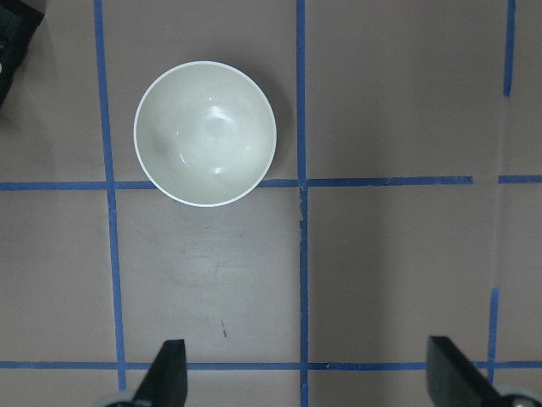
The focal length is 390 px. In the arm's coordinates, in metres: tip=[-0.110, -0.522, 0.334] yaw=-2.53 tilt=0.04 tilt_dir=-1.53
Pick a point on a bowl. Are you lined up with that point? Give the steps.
Bowl: pixel (206, 127)
Spot straight below the gripper: (278, 229)
Gap right in the picture: about -0.087 m
Gap up in the picture: about 0.130 m
Picture right, in the arm's axes = (cos(yaw), sin(yaw)) = (cos(-2.53), sin(-2.53)) = (-0.819, -0.574)
Picture up, in the arm's axes = (-sin(yaw), cos(yaw)) = (0.574, -0.819)
Move = gap right * picture right + gap up * picture up = -0.087 * (-0.819, -0.574) + 0.130 * (0.574, -0.819) = (0.146, -0.057) m
Goal = tip + move = (-0.110, -0.522) + (0.146, -0.057) = (0.036, -0.579) m
Distance to move = sqrt(0.146^2 + (-0.057)^2) = 0.157 m
Lined up (within 0.02 m)? 0.157 >= 0.02, so no
